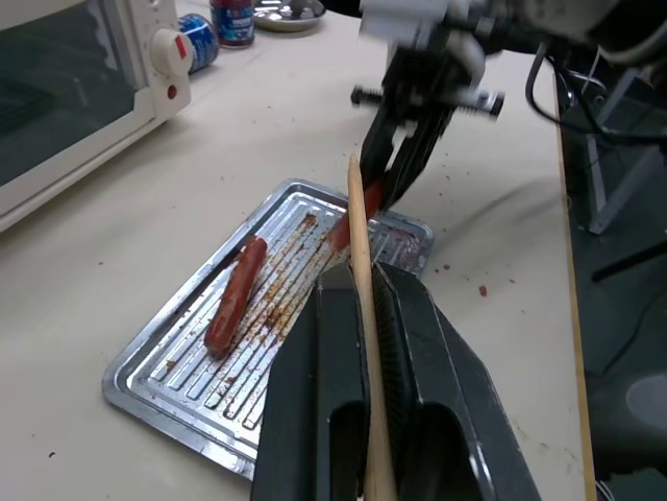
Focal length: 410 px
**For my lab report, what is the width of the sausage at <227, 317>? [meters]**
about 0.016 meters

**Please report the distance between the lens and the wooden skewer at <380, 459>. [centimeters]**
about 6.6 centimeters

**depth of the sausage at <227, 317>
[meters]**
about 0.249 meters

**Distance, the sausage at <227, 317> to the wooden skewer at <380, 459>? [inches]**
about 7.7 inches

